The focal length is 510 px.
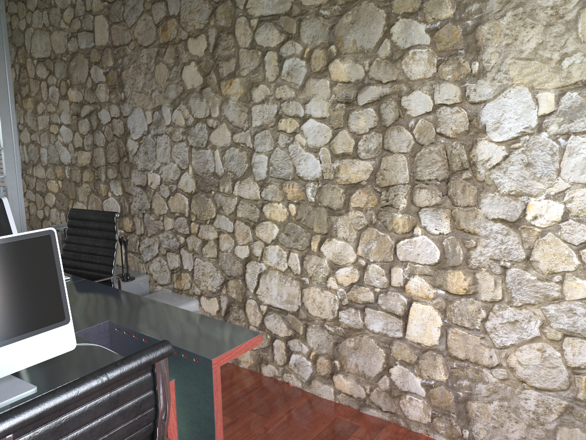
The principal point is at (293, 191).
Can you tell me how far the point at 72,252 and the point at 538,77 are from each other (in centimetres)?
281

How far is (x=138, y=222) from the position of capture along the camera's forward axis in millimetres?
3721

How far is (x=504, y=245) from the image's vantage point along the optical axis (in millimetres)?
2162

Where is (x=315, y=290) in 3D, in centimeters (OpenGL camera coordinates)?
(12, -55, -280)

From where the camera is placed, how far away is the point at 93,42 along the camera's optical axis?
380cm

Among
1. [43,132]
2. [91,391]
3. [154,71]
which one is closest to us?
[91,391]

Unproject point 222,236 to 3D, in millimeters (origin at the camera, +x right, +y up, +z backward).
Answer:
(-447, -282, -3205)

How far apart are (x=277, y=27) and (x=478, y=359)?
1.94 m

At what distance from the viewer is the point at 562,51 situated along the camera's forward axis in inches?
76.4

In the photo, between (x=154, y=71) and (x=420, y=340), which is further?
(x=154, y=71)

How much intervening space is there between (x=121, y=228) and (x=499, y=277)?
2.78 meters

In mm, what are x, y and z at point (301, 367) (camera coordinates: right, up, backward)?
(51, -1018, -2935)

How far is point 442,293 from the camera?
2.36 meters

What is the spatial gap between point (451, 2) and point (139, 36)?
217 centimetres

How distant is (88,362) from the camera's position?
177 cm

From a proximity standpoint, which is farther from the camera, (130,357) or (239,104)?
(239,104)

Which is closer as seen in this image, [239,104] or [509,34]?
[509,34]

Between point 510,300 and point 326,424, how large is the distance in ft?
3.74

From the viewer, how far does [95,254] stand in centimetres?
314

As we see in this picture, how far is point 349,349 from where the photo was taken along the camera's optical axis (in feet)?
8.90

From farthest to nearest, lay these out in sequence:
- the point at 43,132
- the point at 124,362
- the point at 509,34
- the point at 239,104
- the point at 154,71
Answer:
1. the point at 43,132
2. the point at 154,71
3. the point at 239,104
4. the point at 509,34
5. the point at 124,362

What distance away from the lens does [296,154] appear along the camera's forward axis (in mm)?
2774

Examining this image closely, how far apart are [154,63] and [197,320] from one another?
1970mm
